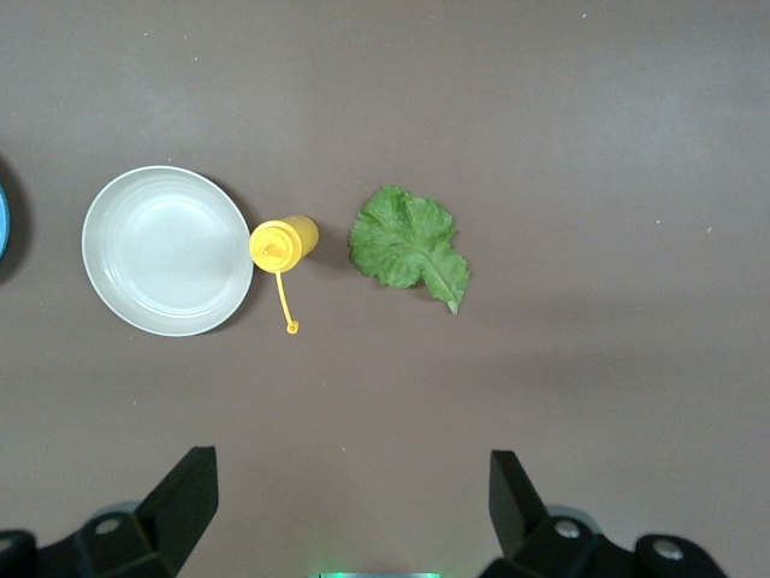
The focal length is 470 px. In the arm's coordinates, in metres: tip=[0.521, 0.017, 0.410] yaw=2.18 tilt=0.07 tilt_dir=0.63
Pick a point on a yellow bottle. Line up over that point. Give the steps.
Yellow bottle: pixel (279, 241)
Going straight down, the gripper lands at: (375, 278)
Gap right in the image: about -0.080 m
Gap up in the image: about 0.058 m
Image right, in the arm's axes = (cos(yaw), sin(yaw)) = (cos(2.18), sin(2.18)) = (-0.572, 0.820)
Image up, in the arm's axes = (-sin(yaw), cos(yaw)) = (-0.820, -0.572)
Move = gap right * image right + gap up * image up = -0.080 * (-0.572, 0.820) + 0.058 * (-0.820, -0.572) = (-0.002, -0.099) m
New position = tip + move = (0.521, 0.017) + (-0.002, -0.099) = (0.519, -0.082) m
Distance to move = sqrt((-0.002)^2 + (-0.099)^2) = 0.099 m
Lined up already (within 0.02 m)? 0.099 >= 0.02, so no
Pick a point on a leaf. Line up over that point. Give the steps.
Leaf: pixel (402, 234)
Going straight down, the gripper lands at: (375, 278)
Gap right in the image: about 0.033 m
Gap up in the image: about 0.054 m
Image right, in the arm's axes = (cos(yaw), sin(yaw)) = (cos(2.18), sin(2.18)) = (-0.572, 0.820)
Image up, in the arm's axes = (-sin(yaw), cos(yaw)) = (-0.820, -0.572)
Move = gap right * image right + gap up * image up = 0.033 * (-0.572, 0.820) + 0.054 * (-0.820, -0.572) = (-0.063, -0.004) m
New position = tip + move = (0.521, 0.017) + (-0.063, -0.004) = (0.458, 0.013) m
Distance to move = sqrt((-0.063)^2 + (-0.004)^2) = 0.063 m
Lined up already (within 0.02 m)? 0.063 >= 0.02, so no
